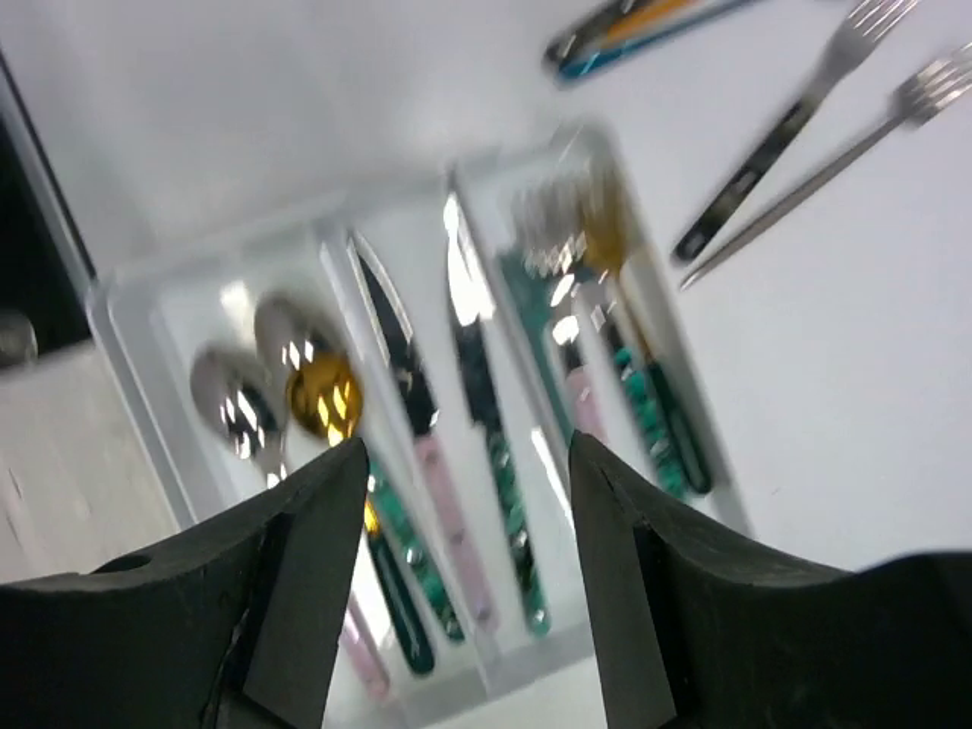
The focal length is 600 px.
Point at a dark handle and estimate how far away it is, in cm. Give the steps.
Pixel: (801, 113)
Opposite edges: (680, 259), (812, 98)
Span in the image = sqrt((812 - 680)^2 + (259 - 98)^2) = 208 px
Real span: about 11.7 cm
Distance = focal length * real span / span in the image = 600 * 11.7 / 208 = 33.8 cm
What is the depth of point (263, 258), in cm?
31.7
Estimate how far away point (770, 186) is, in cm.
33.9
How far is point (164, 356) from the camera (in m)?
0.313
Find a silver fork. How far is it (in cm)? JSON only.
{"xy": [936, 87], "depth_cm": 34.2}
